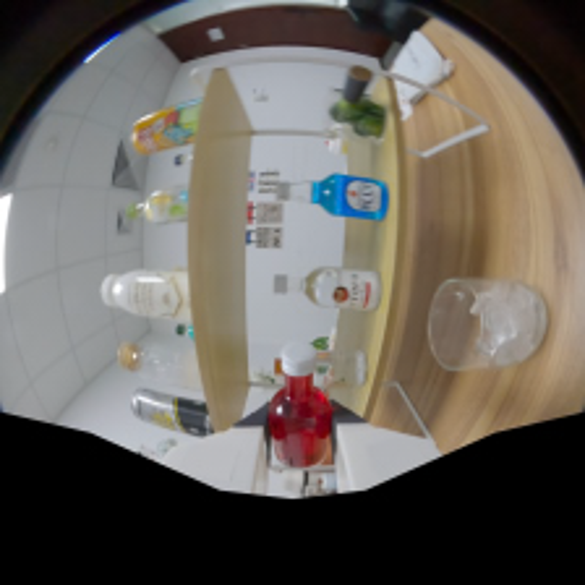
Measured from the camera, the farther of the spot at 432,139 and the spot at 476,322 is the spot at 432,139.
In this photo, of the spot at 278,434 and the spot at 252,285, the more distant one is the spot at 252,285.
In camera coordinates, the spot at 272,134 has a depth of 31.0 cm.
The straight-line distance between the spot at 278,434 and the spot at 231,366 is 20.3 cm.
